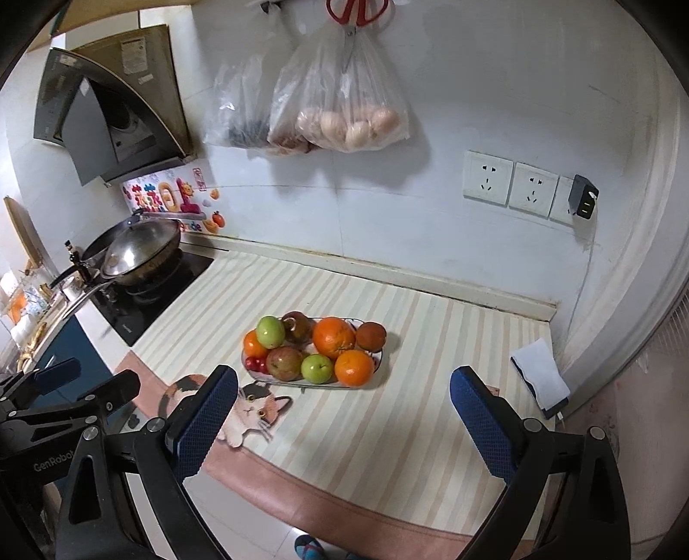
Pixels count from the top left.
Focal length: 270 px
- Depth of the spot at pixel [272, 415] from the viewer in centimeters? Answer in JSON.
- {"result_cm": 42.2}
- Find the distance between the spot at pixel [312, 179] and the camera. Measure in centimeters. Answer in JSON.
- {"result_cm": 56.8}
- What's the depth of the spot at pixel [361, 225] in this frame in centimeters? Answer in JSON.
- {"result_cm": 59.9}
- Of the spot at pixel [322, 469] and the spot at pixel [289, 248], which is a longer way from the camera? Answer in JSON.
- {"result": "spot at pixel [289, 248]"}
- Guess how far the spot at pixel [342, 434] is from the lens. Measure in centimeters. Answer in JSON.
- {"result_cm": 38.7}
